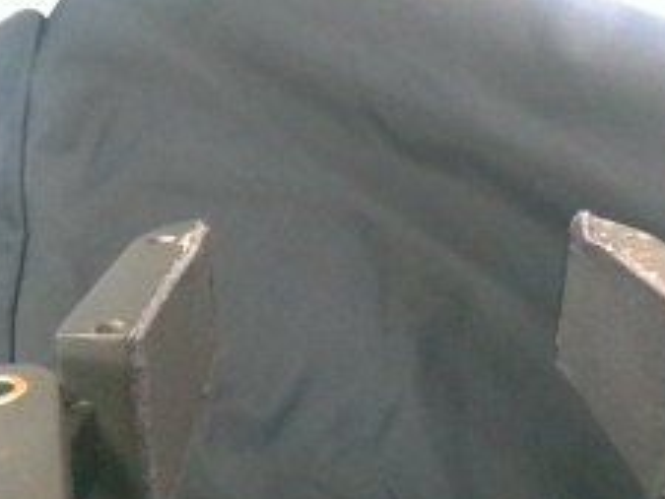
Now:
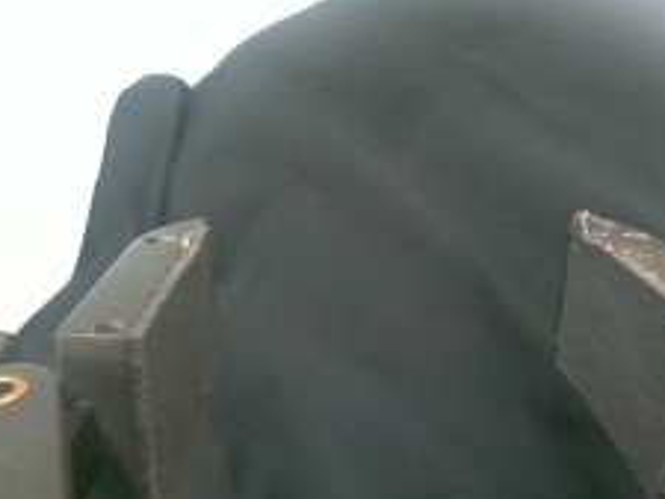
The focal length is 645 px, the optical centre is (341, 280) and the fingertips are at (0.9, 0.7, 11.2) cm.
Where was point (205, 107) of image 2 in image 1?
[64, 38]
